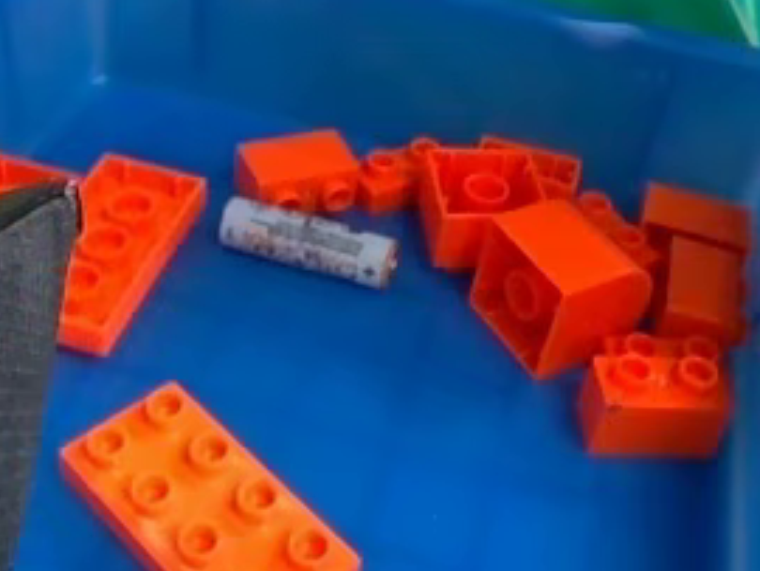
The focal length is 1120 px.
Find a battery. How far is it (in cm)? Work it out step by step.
Location: (274, 232)
Edge pixels: (224, 220), (395, 266)
Size in pixels = sqrt((395 - 224)**2 + (266 - 220)**2) = 177 px
True size ~ 4.7 cm
Distance from the camera = focal length * true size / size in pixels = 1120 * 4.7 / 177 = 29.7 cm
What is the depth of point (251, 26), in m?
0.340
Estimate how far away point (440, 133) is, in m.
0.339
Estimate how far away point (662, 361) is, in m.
0.261
